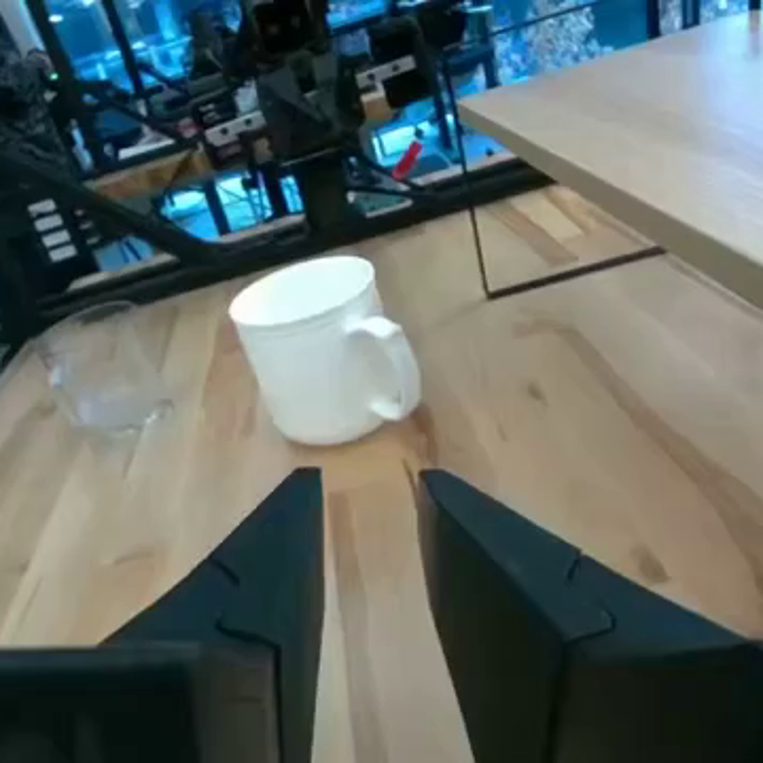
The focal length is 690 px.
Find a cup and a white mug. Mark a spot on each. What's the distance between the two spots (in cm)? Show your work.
Cup: pixel (109, 391), depth ≈ 57.9 cm
White mug: pixel (327, 348), depth ≈ 36.9 cm
Offset in the image plane ≈ 18.4 cm
Depth offset = 57.9 - 36.9 = 21.0 cm
Total distance = √(offset in the image plane² + depth offset²) = √(18.4² + 21.0²) = 27.9 cm
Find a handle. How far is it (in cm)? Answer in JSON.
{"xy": [393, 405], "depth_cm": 38.2}
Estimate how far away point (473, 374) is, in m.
0.44
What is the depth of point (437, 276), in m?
0.60
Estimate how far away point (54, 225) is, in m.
0.77
